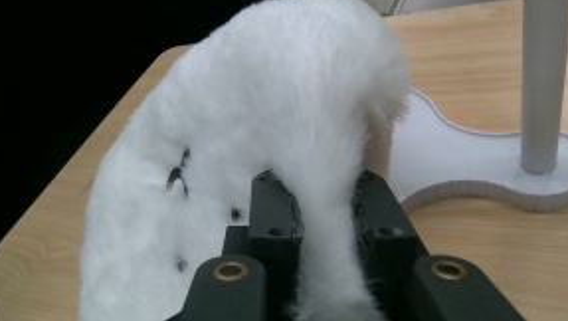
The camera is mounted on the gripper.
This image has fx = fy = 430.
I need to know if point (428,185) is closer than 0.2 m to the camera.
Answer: No.
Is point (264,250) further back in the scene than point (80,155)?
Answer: No.
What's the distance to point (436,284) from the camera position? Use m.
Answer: 0.07
